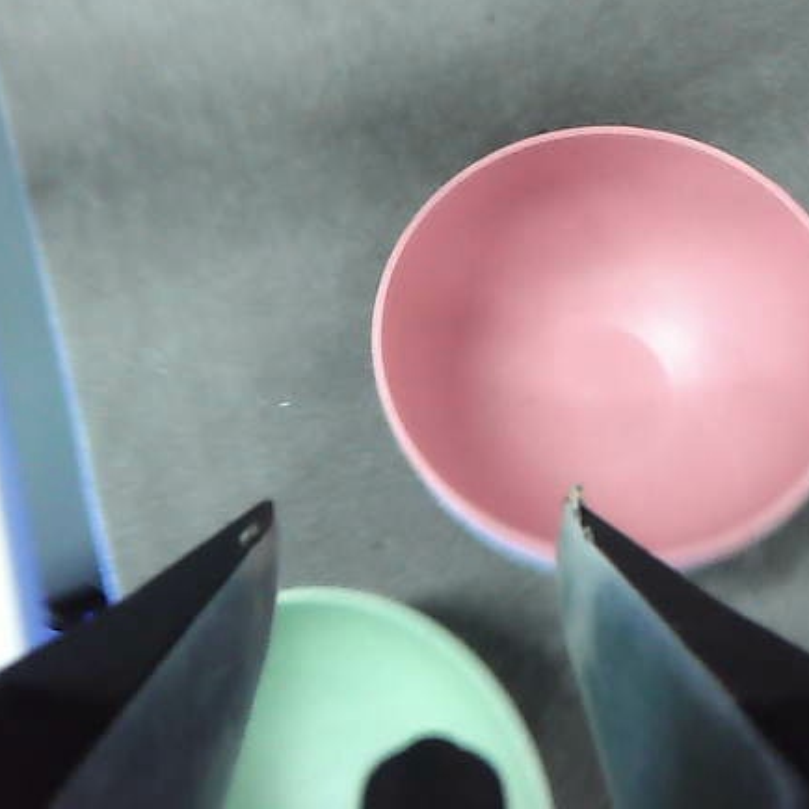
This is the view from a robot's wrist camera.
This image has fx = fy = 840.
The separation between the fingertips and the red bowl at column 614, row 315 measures 9.0 in.
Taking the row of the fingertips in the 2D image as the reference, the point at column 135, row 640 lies below it.
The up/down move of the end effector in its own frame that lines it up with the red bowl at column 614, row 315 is 1.4 in down.
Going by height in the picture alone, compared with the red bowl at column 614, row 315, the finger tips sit lower.
